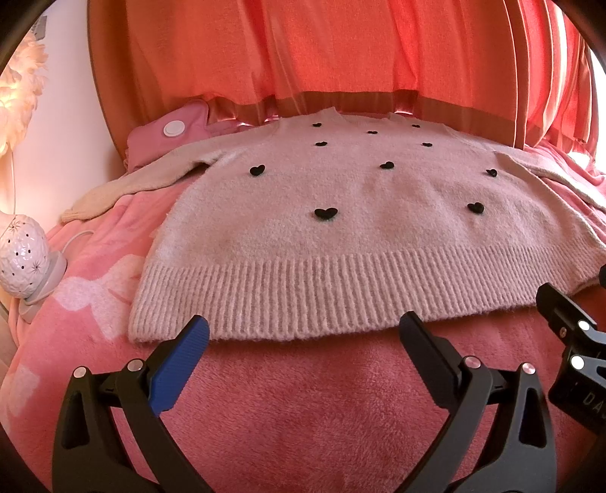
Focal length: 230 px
| the spot at (166, 323) depth estimate | 12.7 cm |
| shallower of the spot at (253, 209) and the spot at (210, 261) | the spot at (210, 261) |
| range to the spot at (402, 186) | 21.4 cm |
